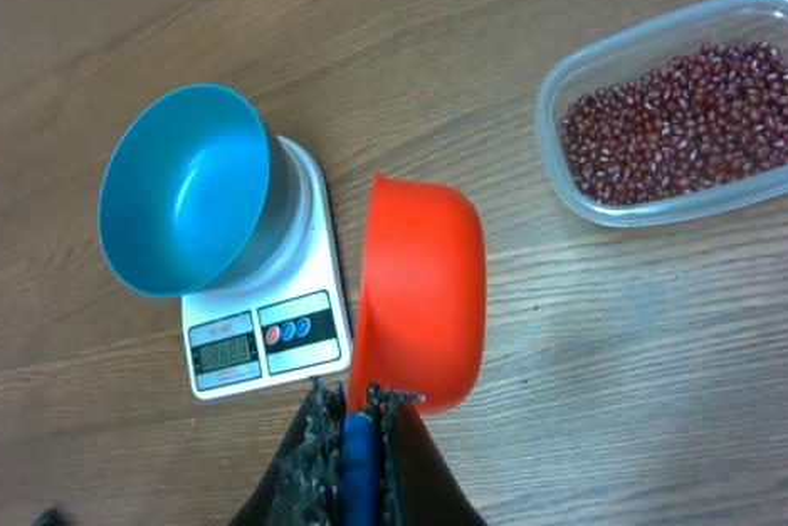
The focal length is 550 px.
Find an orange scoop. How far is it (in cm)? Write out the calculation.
Location: (419, 340)
Edge pixels: (362, 292), (484, 306)
Span in pixels = √((484 − 362)² + (306 − 292)²) = 123 px
Actual span ≈ 2.7 cm
Depth = focal length × actual span / span in pixels = 550 × 2.7 / 123 = 12.1 cm
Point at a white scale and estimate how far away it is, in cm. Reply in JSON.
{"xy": [266, 326], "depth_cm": 44.7}
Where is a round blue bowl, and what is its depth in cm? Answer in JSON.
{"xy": [195, 192], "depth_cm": 48.5}
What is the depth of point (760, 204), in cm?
34.4
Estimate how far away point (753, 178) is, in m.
0.289
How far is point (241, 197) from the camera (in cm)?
46.4
